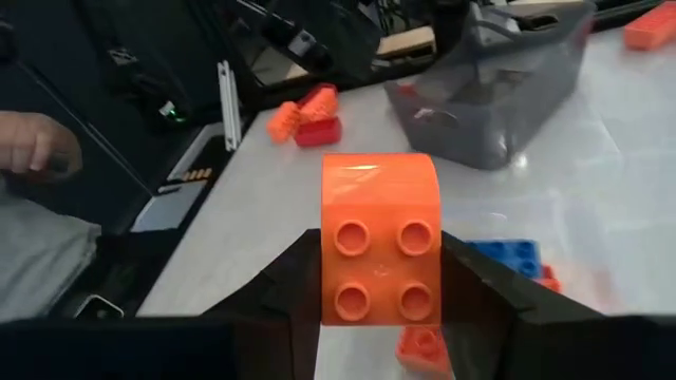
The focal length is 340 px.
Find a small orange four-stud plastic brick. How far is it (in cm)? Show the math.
Position in the image: (377, 236)
Endpoints: (381, 153), (381, 325)
Apparent size = 325 - 153 = 172 px
Actual size ≈ 4.9 cm
Depth = focal length × actual size / apparent size = 340 × 4.9 / 172 = 9.7 cm
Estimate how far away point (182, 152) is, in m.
2.420
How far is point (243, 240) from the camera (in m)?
0.403
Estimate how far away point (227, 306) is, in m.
0.061
